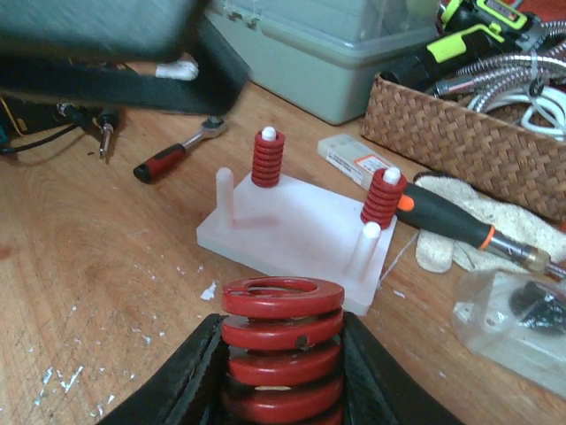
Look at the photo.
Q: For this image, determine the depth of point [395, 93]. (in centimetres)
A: Point [395, 93] sits about 41.7 cm away.
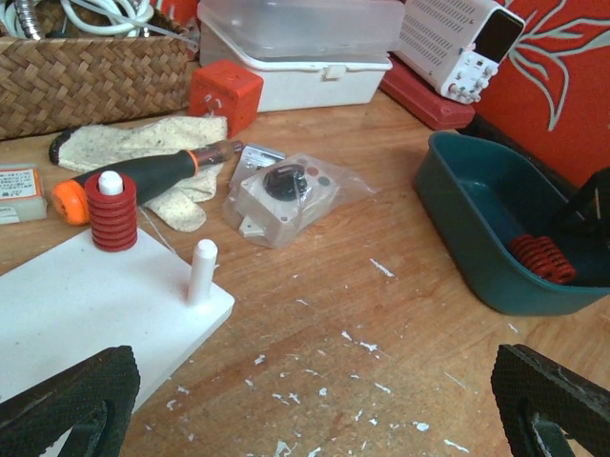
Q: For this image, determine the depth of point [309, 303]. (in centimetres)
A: Point [309, 303] sits about 30.5 cm away.
